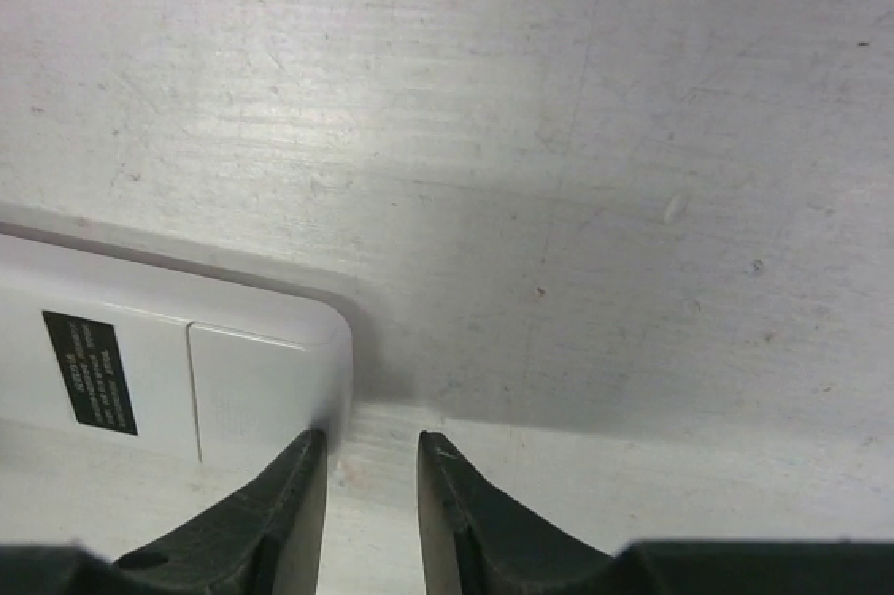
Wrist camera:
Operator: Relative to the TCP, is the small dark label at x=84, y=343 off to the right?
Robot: no
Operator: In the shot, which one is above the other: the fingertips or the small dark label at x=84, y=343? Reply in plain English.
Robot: The small dark label at x=84, y=343 appears above the fingertips in the shot.
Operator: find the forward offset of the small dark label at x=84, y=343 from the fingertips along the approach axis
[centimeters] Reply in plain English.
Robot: About 1.4 cm along the axis.
